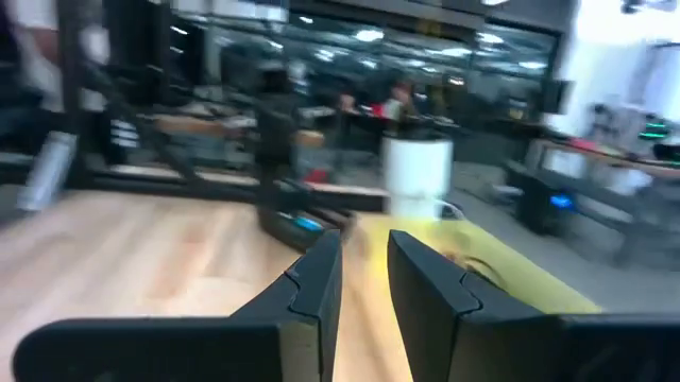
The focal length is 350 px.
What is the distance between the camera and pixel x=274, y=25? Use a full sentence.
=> The depth at pixel x=274, y=25 is 411 cm.
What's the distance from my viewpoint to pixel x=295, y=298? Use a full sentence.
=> In camera coordinates, pixel x=295, y=298 has a depth of 6 cm.
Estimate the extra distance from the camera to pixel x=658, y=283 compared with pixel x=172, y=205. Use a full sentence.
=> How much farther pixel x=658, y=283 is than pixel x=172, y=205 from the camera: 177 cm.
